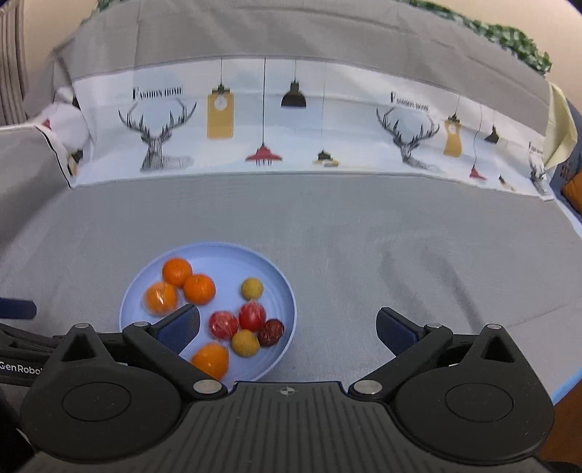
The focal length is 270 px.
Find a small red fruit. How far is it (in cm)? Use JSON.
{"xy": [253, 314], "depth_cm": 27.4}
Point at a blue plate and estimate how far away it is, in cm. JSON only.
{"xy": [227, 263], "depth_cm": 34.1}
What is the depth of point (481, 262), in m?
0.378
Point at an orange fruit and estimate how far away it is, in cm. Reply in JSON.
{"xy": [199, 286], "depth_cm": 28.9}
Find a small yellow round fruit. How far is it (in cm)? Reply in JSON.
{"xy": [245, 344], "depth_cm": 25.1}
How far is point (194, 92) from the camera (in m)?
0.525
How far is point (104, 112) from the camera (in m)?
0.475
